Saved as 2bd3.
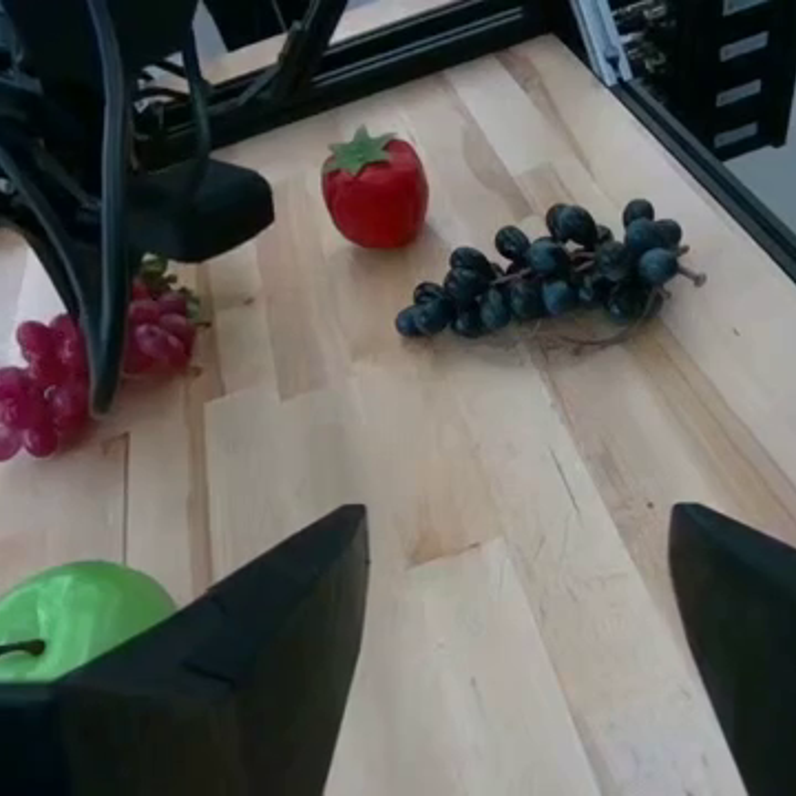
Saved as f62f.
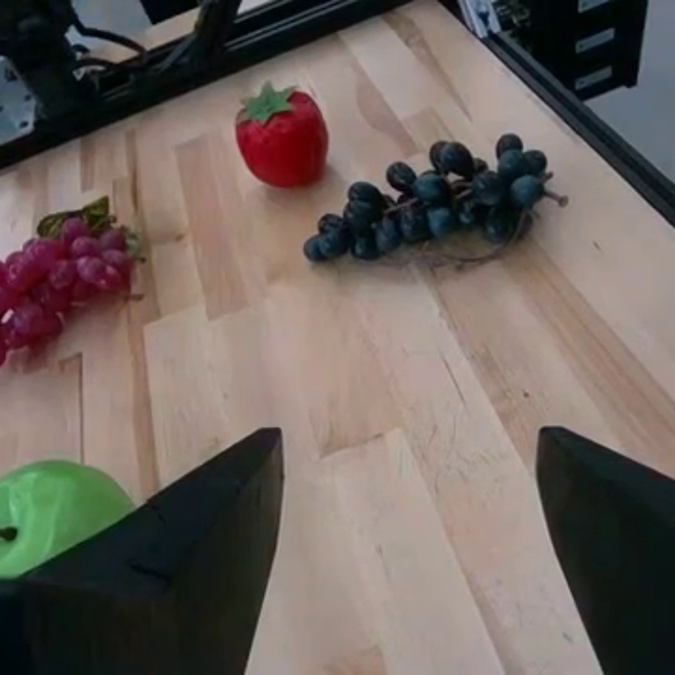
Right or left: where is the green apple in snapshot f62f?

left

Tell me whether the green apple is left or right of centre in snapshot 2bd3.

left

